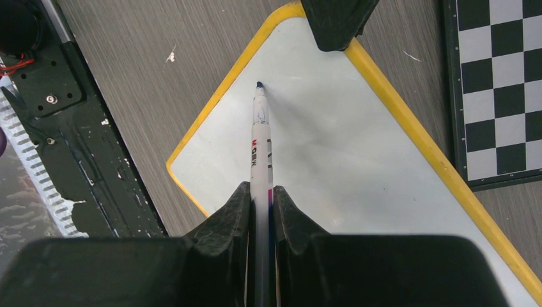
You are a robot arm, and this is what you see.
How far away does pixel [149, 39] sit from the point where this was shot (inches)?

about 13.0 in

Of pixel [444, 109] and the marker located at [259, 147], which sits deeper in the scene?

pixel [444, 109]

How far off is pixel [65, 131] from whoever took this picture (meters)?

about 0.347 m

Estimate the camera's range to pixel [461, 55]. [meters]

about 0.316 m

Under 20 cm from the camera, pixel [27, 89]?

no

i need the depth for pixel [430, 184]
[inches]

about 5.4 in

